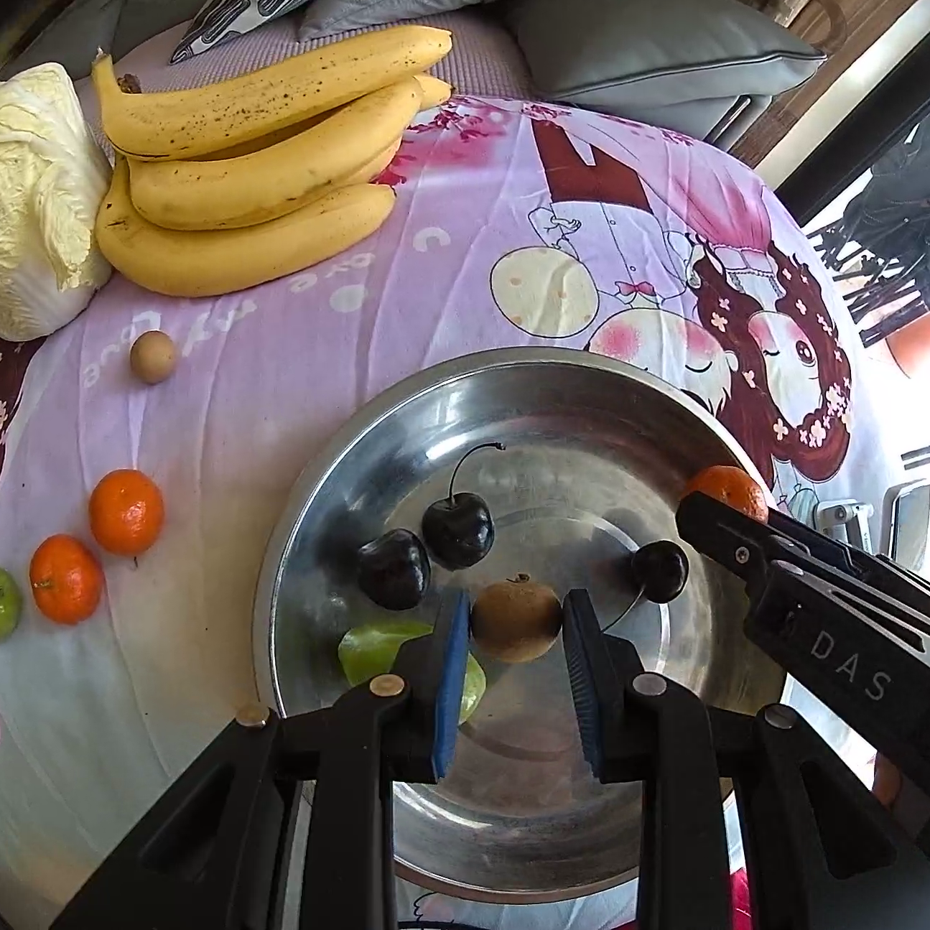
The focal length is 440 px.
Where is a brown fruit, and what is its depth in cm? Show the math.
Pixel: (515, 620)
Edges: (494, 657), (536, 582)
Span in the image = sqrt((536 - 494)^2 + (657 - 582)^2) = 86 px
True span: about 2.5 cm
Depth = focal length * true span / span in the image = 440 * 2.5 / 86 = 12.8 cm
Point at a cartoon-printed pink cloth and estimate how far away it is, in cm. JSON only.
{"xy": [539, 225], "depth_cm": 22.9}
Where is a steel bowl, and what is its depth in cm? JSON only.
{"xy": [519, 824], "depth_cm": 15.4}
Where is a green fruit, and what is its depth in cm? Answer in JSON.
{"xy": [368, 649], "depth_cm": 14.1}
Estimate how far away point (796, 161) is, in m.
0.51
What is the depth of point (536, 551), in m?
0.19
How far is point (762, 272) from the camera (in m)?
0.27
